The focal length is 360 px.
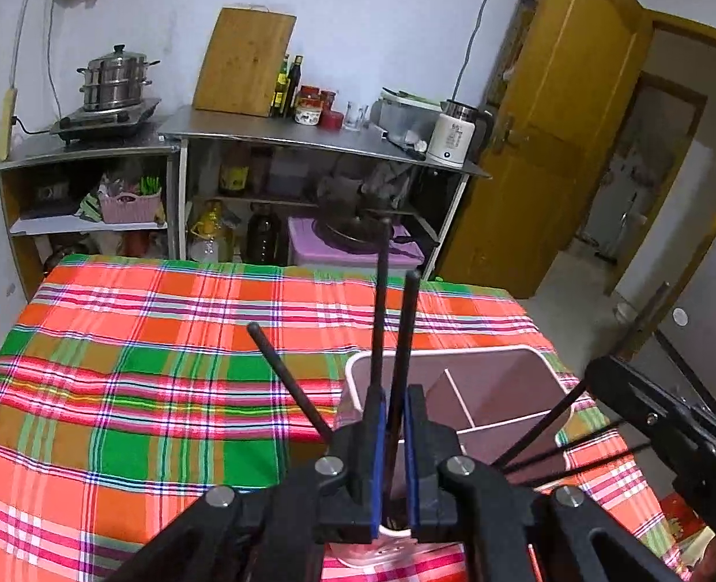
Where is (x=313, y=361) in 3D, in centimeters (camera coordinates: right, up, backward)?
(-4.6, -7.2, -35.7)

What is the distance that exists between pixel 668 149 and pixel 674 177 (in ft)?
2.41

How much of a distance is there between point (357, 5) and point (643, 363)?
5.633 feet

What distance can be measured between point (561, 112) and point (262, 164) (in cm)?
133.7

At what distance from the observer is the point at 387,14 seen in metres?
1.17

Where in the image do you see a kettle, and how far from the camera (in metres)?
(455,136), 1.147 metres

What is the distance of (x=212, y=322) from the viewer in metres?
0.38

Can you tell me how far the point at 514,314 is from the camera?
1.776ft

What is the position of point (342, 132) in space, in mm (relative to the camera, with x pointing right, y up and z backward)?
(-69, 613, -1279)

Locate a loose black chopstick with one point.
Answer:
(288, 381)

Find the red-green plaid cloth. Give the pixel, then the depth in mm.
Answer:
(138, 398), 267 mm

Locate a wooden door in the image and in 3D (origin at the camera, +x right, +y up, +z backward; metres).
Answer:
[565, 127], at (0.942, 0.778, -1.320)

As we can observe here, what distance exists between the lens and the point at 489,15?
1.22 meters

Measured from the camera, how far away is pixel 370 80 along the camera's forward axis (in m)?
1.35

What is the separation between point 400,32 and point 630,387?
1614 millimetres

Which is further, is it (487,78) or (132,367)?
(487,78)

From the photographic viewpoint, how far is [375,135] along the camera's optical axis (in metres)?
1.38

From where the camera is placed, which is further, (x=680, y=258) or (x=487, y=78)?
(x=680, y=258)

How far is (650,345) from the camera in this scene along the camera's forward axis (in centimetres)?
84.2

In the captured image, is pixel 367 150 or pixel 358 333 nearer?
pixel 358 333

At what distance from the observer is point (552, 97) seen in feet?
3.96

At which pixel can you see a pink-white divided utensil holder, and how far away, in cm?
(519, 364), 23.8 cm

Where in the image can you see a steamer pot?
(115, 81)
